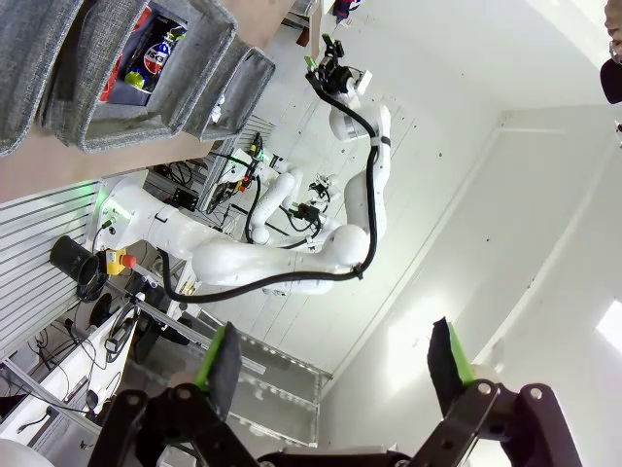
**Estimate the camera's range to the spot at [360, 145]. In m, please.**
3.509

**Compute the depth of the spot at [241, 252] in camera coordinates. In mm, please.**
833

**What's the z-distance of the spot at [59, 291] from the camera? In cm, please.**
75.6

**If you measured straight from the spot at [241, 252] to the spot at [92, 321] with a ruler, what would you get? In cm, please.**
213.9

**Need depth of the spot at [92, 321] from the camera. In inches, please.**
88.1

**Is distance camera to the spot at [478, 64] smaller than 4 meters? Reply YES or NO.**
YES

